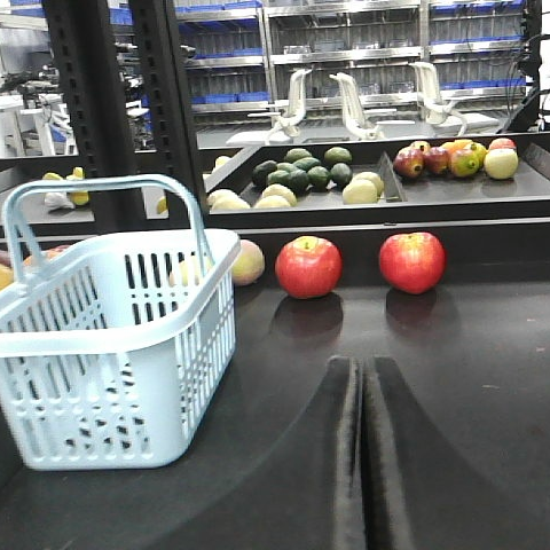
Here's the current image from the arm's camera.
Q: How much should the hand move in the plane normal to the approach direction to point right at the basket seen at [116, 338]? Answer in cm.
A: Left: 18.5 cm, down: 14.6 cm.
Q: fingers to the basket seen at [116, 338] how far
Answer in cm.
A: 37.4 cm.
